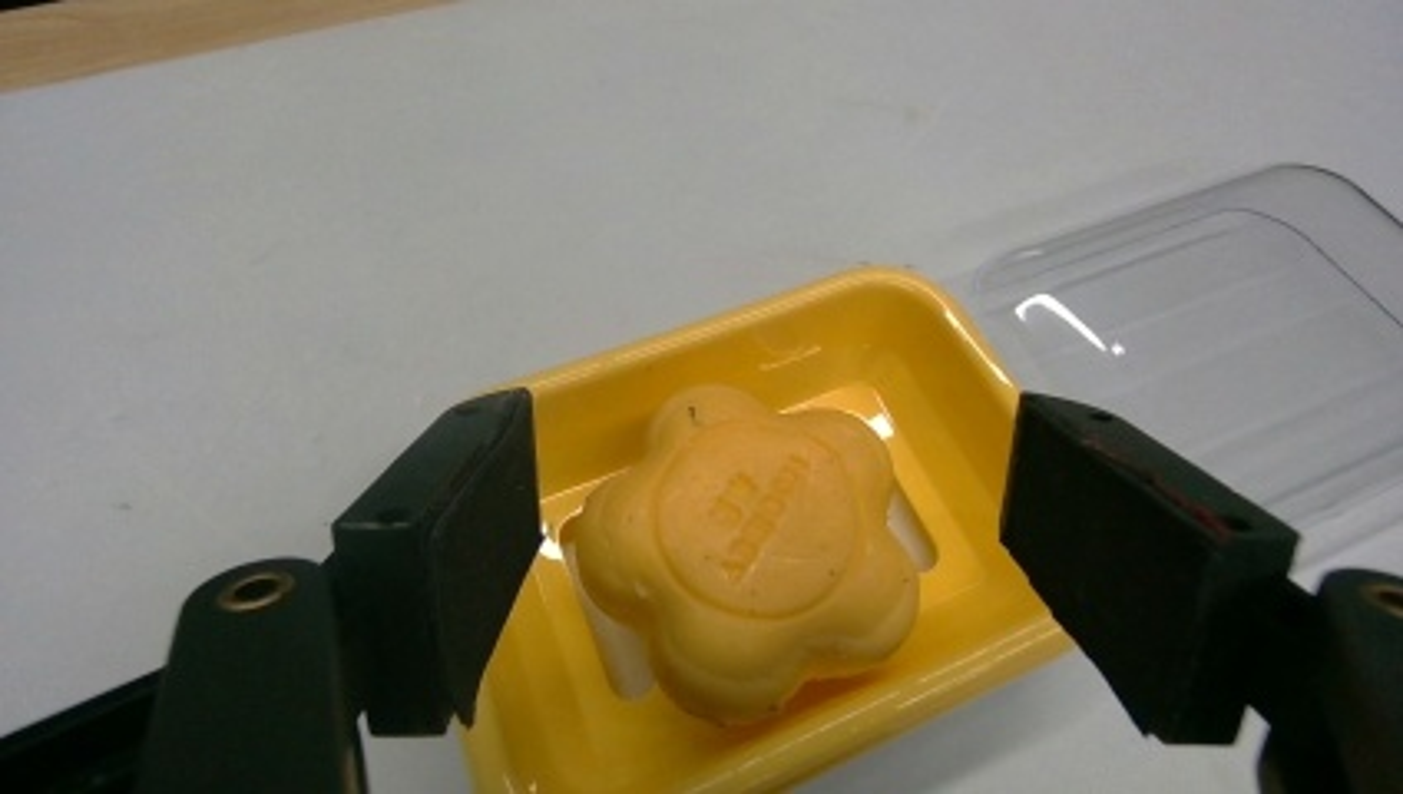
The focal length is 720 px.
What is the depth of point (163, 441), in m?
0.18
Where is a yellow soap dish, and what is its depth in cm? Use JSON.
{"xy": [924, 349], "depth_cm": 17.2}
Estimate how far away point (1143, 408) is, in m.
0.20
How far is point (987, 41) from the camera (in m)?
0.28
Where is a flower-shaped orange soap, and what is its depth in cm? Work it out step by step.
Location: (752, 557)
Edges: (683, 396), (798, 688)
Size in pixels = sqrt((798 - 683)^2 + (688 - 396)^2) = 314 px
True size ≈ 5.8 cm
Distance from the camera = focal length * true size / size in pixels = 720 * 5.8 / 314 = 13.3 cm
